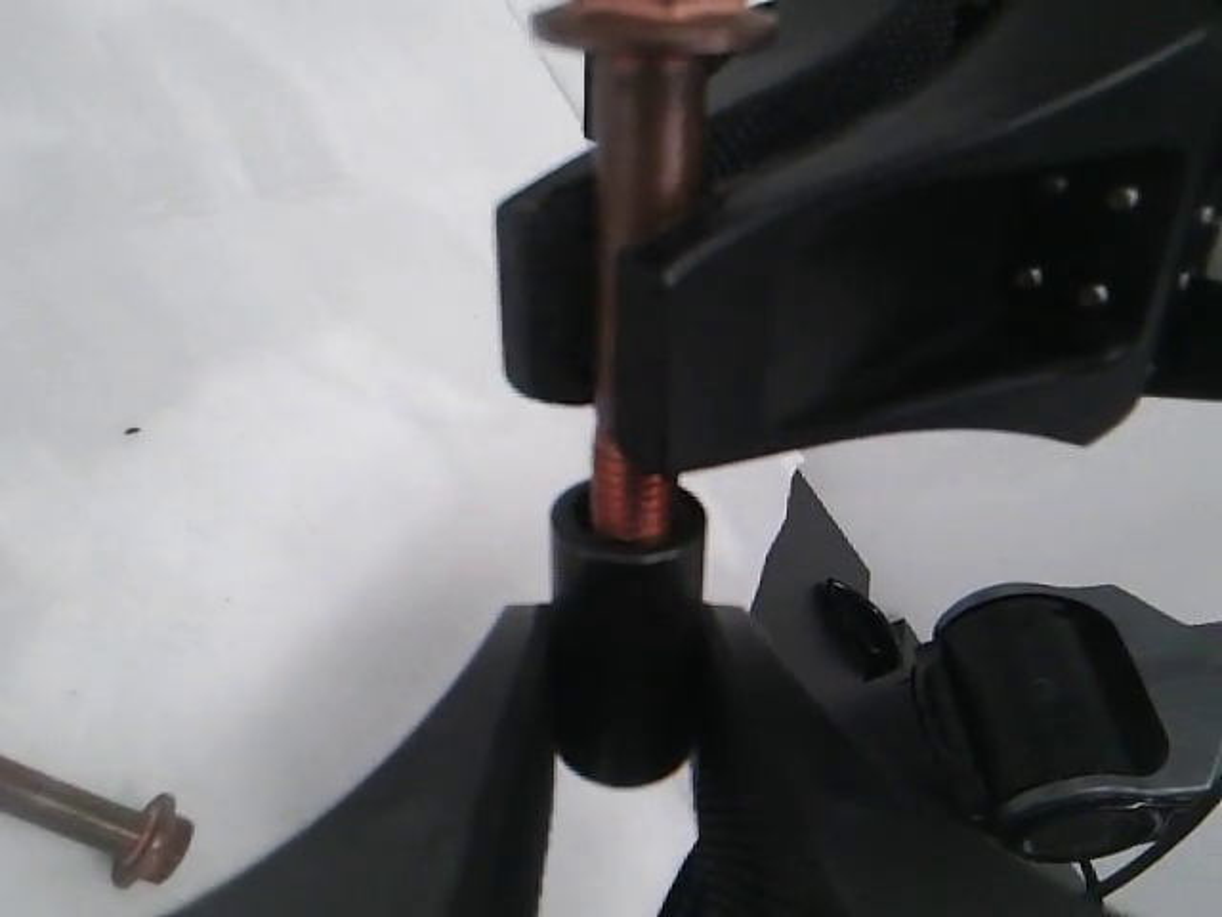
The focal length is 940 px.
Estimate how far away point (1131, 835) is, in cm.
31.4
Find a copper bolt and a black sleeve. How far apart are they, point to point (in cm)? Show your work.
Copper bolt: at (646, 157), depth ≈ 7.9 cm
Black sleeve: at (625, 640), depth ≈ 10.0 cm
Gap across the image ≈ 4.5 cm
Depth gap = 10.0 − 7.9 = 2.1 cm
Total distance = √(gap across the image² + depth gap²) = √(4.5² + 2.1²) = 5.0 cm
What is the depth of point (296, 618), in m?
0.27
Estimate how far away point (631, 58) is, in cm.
7.5
